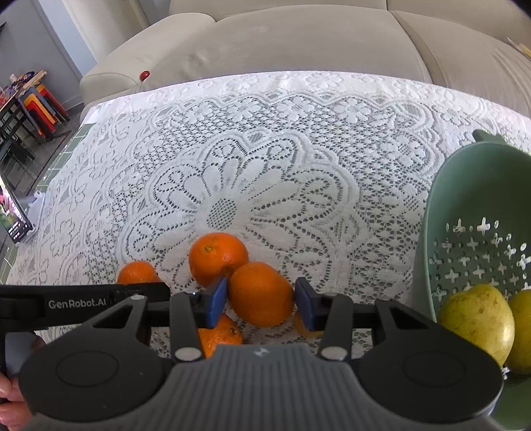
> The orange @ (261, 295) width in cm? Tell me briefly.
It's about 4.1 cm across.
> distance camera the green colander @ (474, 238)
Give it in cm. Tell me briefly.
16.6 cm from the camera.
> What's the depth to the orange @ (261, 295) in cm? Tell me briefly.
That's 13.3 cm.
